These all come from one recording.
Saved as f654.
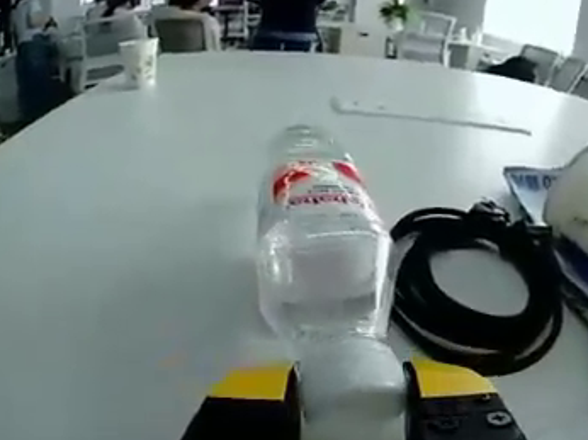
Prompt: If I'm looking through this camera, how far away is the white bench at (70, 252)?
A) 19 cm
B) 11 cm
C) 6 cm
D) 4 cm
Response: A) 19 cm

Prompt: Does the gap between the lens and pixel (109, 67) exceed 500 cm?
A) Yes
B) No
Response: B) No

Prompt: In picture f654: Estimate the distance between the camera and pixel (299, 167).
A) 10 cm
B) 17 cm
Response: B) 17 cm

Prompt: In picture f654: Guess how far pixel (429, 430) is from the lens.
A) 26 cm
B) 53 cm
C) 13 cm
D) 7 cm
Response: D) 7 cm

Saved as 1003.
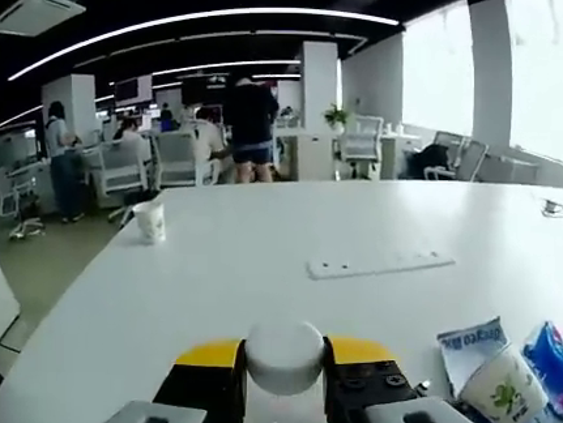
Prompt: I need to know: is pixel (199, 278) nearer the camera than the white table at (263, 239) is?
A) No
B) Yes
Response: B) Yes

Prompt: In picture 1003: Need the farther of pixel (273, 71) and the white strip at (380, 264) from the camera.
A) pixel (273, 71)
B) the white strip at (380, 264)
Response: A) pixel (273, 71)

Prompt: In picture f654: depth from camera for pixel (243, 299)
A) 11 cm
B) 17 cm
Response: B) 17 cm

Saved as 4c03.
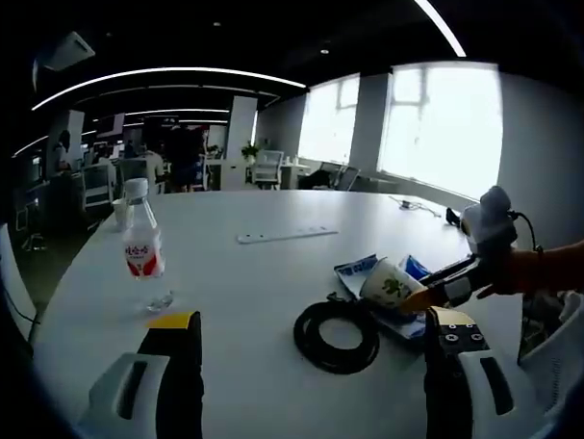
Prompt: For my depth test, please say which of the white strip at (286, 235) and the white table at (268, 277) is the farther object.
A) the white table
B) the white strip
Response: B) the white strip

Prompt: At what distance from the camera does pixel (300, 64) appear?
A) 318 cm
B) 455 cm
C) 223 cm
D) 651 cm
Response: A) 318 cm

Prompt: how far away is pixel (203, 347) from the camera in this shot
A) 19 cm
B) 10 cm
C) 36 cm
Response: A) 19 cm

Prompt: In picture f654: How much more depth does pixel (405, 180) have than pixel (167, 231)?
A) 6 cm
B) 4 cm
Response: A) 6 cm

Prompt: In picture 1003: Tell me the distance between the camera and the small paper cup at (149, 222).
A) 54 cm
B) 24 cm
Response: A) 54 cm

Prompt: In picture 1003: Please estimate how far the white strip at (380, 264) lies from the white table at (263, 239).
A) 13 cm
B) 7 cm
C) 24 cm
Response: C) 24 cm

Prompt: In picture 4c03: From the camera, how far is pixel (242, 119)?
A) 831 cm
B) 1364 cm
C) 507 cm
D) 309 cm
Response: C) 507 cm

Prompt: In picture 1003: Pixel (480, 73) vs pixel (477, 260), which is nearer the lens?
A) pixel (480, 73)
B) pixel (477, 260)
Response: B) pixel (477, 260)

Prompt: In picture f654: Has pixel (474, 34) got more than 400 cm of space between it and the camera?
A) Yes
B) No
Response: B) No

